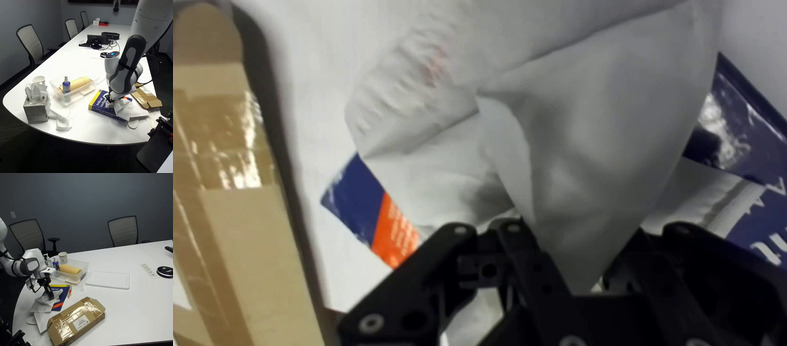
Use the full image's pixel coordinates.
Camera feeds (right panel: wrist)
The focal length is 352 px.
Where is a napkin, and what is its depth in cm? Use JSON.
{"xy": [594, 120], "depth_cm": 13.3}
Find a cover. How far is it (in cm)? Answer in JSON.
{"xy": [350, 195], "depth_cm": 18.9}
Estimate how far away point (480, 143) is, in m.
0.153
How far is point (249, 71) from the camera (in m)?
0.180
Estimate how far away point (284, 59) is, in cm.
17.4
